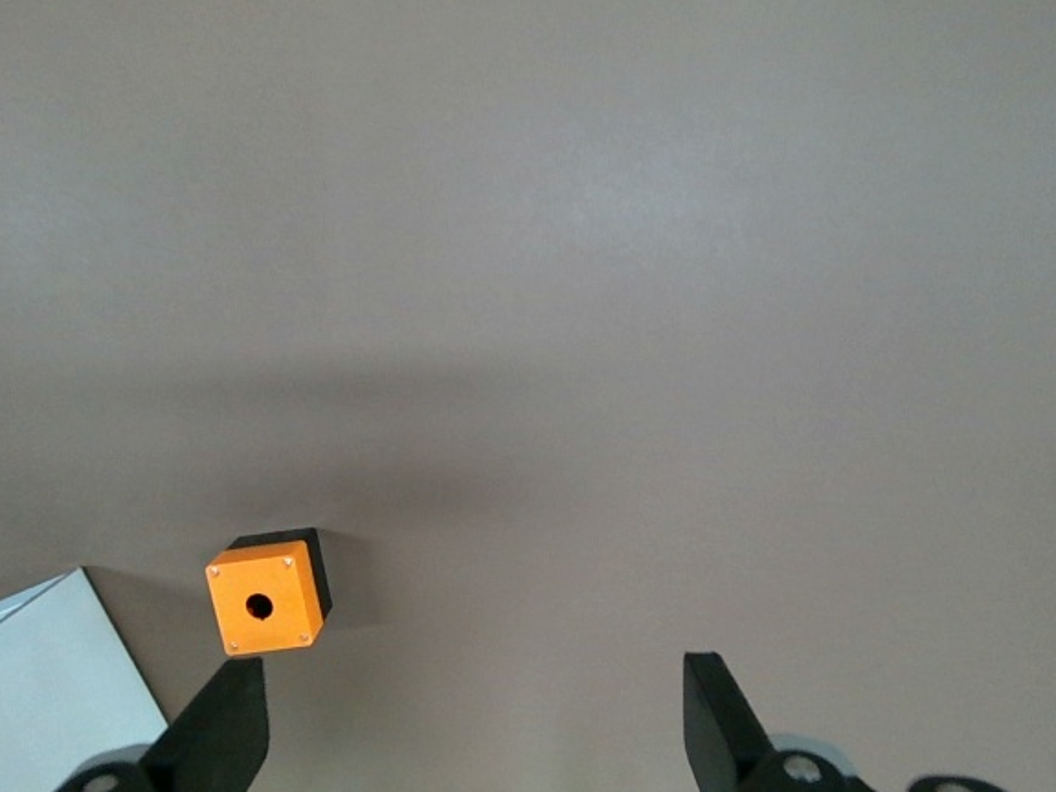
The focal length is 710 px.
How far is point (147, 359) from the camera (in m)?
0.575
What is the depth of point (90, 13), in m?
0.522
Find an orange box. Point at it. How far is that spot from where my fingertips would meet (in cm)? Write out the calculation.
Where the fingertips would meet: at (475, 666), depth ≈ 16.4 cm
Orange box: at (267, 583), depth ≈ 54.9 cm
Forward = object depth − fingertip depth = 54.9 − 16.4 = 38.5 cm
Right of the fingertips ≈ -18.7 cm
Down from the fingertips ≈ 7.7 cm
Distance = √(forward² + right² + down²) = √(38.5² + (-18.7)² + 7.7²) = 43.5 cm
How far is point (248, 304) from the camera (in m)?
0.565
